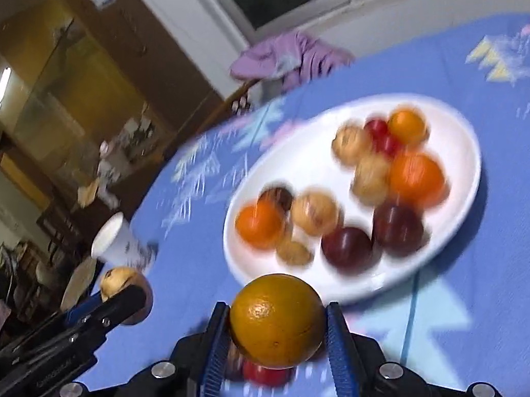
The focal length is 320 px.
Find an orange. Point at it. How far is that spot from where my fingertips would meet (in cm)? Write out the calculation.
Where the fingertips would meet: pixel (281, 318), depth ≈ 12.9 cm
Orange: pixel (277, 320), depth ≈ 10.8 cm
Ahead = object depth - fingertip depth = 10.8 - 12.9 = -2.1 cm
Right of the fingertips ≈ -0.2 cm
Down from the fingertips ≈ -0.5 cm
Straight-line distance = √(ahead² + right² + down²) = √((-2.1)² + (-0.2)² + (-0.5)²) = 2.2 cm
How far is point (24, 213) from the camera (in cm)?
344.8
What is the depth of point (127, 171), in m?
1.33
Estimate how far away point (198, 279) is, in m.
0.36
